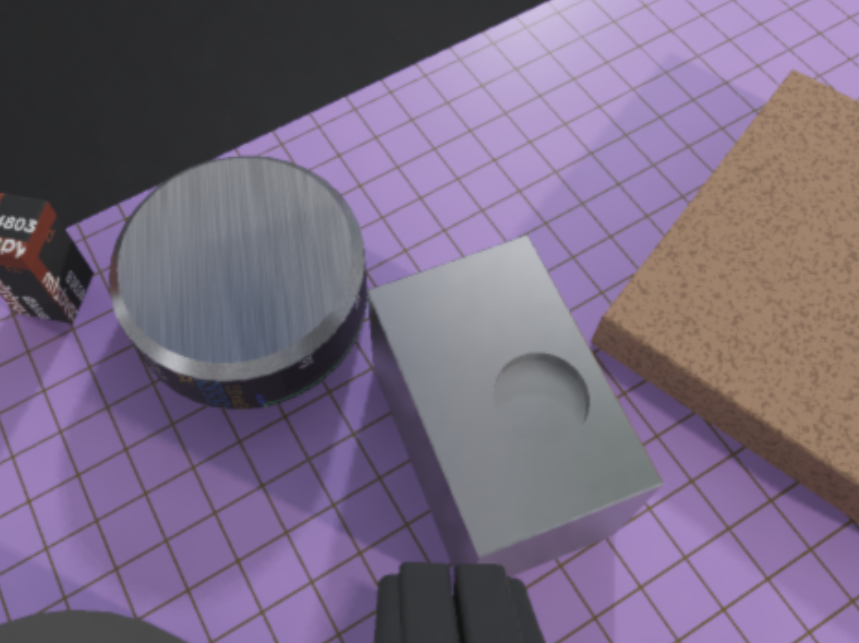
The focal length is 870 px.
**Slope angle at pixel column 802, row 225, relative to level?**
0 degrees.

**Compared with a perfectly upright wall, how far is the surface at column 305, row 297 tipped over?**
90 degrees.

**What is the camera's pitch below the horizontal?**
65 degrees.

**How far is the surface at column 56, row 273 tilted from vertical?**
0 degrees.

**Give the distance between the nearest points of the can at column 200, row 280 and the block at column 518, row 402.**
9 millimeters.

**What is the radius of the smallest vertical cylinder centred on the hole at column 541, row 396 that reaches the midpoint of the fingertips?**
72 millimeters.

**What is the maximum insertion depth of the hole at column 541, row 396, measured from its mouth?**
5 millimeters.

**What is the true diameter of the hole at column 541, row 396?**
25 millimeters.

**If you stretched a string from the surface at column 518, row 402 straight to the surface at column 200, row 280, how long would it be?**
109 millimeters.

